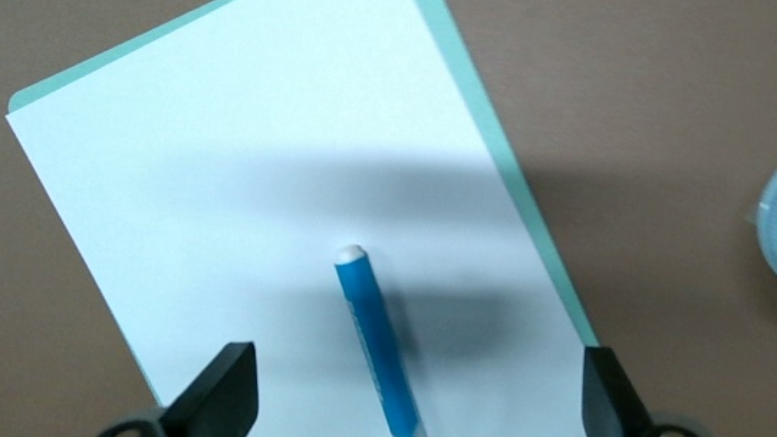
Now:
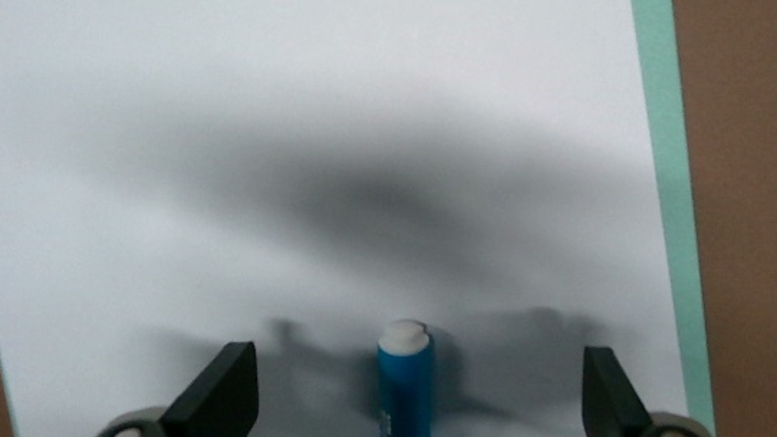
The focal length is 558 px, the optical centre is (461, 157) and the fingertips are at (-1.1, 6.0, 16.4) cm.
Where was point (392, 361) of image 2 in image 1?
[343, 268]
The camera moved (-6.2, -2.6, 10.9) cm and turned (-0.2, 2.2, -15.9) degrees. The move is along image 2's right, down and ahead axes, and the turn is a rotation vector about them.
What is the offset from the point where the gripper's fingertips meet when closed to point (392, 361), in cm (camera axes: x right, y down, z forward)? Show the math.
Same point in image 1: (343, 268)
Lens distortion: small
Corrected for the turn = (343, 268) rotated by (0.2, -2.2, 15.9) degrees = (295, 227)
Disparity in y = 227 − 361 = -134 px
Pixels from centre = 227 − 157 = 70 px
Depth = (focal length × move down − pixels from centre × move ahead) / disparity = (558 × (-2.6) − 70 × 10.9) / (-134) = (-1450.8 − 763) / (-134) = -2213.8 / (-134) = 16.5 cm
Right of the camera = (x − centre x) × depth / focal length = (392 − 461) × 16.5 / 558 = -2.0 cm
Down from the camera = (y − centre y) × depth / focal length = (361 − 157) × 16.5 / 558 = 6.0 cm
Offset = (right, down, depth) − fingertips = (-2.0, 6.0, 16.5) − (-1.1, 6.0, 16.4) = (-0.9, 0.0, 0.1) cm
Is that point where the fingertips would close? yes
